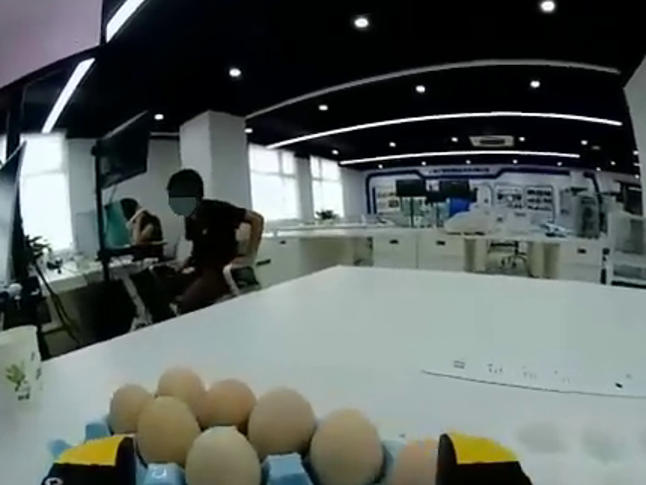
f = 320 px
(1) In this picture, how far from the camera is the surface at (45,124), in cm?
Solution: 275.5 centimeters
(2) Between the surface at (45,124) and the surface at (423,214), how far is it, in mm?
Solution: 6169 millimeters
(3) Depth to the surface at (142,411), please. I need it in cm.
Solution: 15.4 centimeters
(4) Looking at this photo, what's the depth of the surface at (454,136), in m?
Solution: 5.874 meters
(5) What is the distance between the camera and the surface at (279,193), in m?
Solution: 6.395 meters
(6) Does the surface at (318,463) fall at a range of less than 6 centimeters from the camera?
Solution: No
